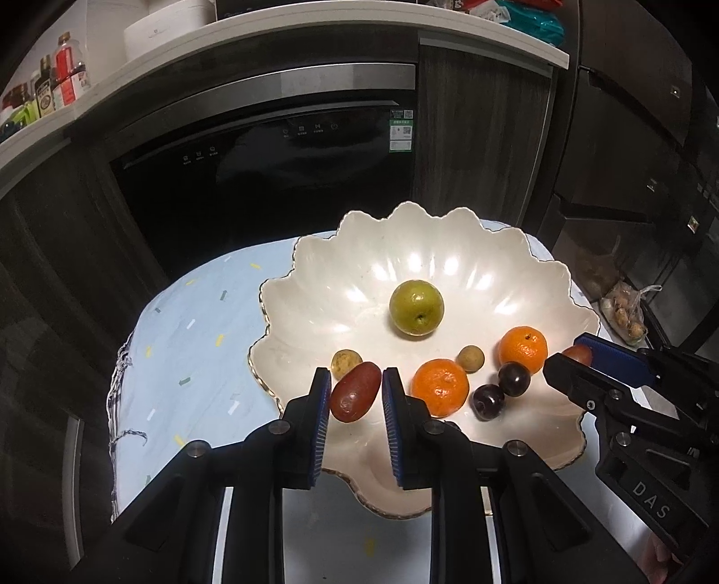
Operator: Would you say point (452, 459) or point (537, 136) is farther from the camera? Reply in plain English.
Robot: Between point (452, 459) and point (537, 136), the object deeper in the scene is point (537, 136).
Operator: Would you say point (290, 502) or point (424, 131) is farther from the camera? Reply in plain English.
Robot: Between point (290, 502) and point (424, 131), the object deeper in the scene is point (424, 131).
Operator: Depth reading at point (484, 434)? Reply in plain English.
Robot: Point (484, 434) is at a depth of 18.4 centimetres.
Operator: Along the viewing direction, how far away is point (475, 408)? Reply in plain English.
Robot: Along the camera's viewing axis, point (475, 408) is 19.3 centimetres out.
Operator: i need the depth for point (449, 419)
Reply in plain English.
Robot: From the viewpoint of this photo, point (449, 419) is 19.7 centimetres away.
